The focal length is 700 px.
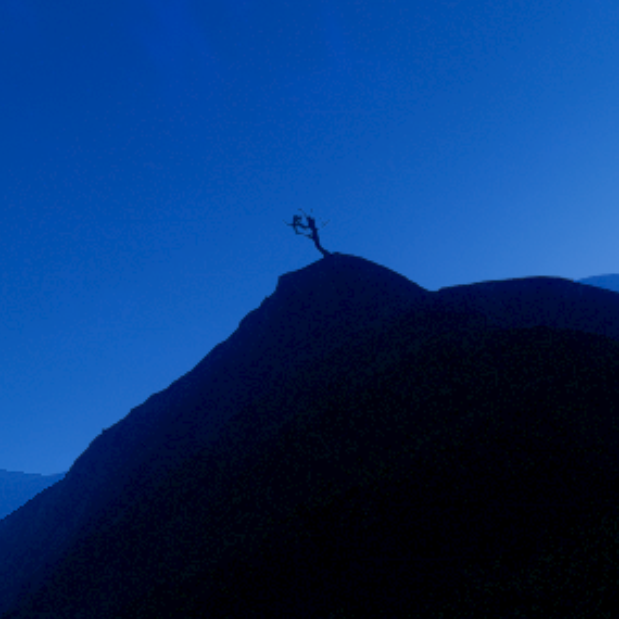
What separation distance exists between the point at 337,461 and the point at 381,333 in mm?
12406

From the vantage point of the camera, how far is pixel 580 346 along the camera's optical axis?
65.3ft

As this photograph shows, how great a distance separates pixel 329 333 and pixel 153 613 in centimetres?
2434

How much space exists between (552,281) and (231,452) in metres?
21.5

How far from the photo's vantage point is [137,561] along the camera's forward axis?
26454 millimetres

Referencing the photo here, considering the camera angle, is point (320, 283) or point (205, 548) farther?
point (320, 283)

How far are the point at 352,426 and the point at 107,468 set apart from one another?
117 feet

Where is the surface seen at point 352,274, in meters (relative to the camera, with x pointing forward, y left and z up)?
(44.87, -2.80, 2.06)

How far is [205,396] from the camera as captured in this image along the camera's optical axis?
44.4 metres

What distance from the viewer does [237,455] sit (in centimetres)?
2901

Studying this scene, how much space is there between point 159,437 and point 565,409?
30.0 meters

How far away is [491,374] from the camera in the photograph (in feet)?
68.1

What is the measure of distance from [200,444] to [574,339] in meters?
21.9

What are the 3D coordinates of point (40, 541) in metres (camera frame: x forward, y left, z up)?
(50.89, 19.49, -16.89)

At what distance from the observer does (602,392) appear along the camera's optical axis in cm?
1814

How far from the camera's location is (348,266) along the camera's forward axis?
150ft

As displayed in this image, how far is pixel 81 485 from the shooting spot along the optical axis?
5466cm

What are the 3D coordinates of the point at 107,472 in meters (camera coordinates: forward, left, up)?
(51.49, 14.65, -11.94)

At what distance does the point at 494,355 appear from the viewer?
21528 millimetres
